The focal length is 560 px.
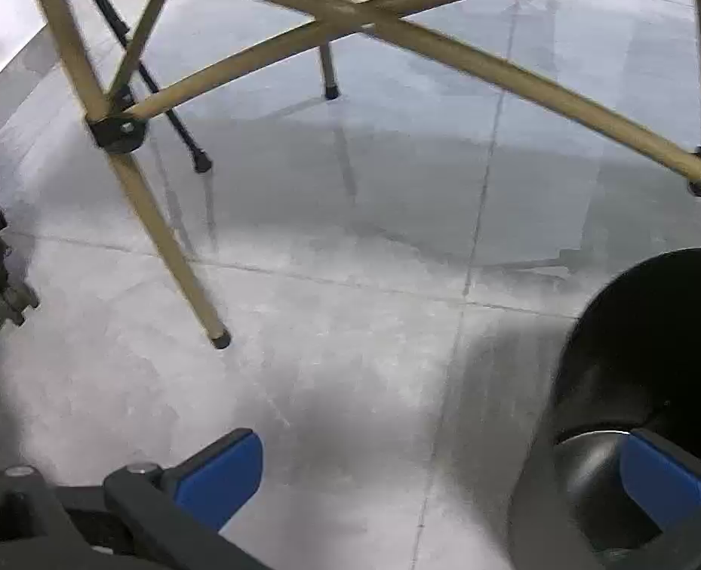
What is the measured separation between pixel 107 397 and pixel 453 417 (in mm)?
388

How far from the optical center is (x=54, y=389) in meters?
0.617

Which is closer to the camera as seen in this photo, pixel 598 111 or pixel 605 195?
pixel 598 111

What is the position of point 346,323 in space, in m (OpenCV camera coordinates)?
(-0.004, 0.041, 0.612)

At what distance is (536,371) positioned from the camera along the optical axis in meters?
0.546

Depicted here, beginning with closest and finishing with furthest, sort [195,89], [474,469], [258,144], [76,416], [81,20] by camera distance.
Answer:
[195,89], [474,469], [76,416], [258,144], [81,20]

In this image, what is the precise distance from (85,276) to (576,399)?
62.5 centimetres

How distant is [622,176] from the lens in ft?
2.216

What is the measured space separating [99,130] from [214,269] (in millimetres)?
333

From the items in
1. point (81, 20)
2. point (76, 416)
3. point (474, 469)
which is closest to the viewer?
point (474, 469)

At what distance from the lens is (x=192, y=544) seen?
73 mm

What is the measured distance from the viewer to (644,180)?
26.29 inches

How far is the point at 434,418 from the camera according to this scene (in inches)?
21.11

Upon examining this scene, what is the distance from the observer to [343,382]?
57.3 cm

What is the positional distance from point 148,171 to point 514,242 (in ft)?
1.767

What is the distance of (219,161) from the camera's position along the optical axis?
788mm

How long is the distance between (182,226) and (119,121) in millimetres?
383

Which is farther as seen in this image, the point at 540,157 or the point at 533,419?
the point at 540,157

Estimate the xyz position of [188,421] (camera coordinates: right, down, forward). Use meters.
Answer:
(-0.176, 0.142, 0.573)

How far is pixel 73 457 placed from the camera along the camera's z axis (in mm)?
566

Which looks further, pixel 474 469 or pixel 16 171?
pixel 16 171

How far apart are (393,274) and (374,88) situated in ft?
1.152

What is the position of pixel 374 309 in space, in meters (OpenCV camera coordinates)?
(0.026, 0.026, 0.617)
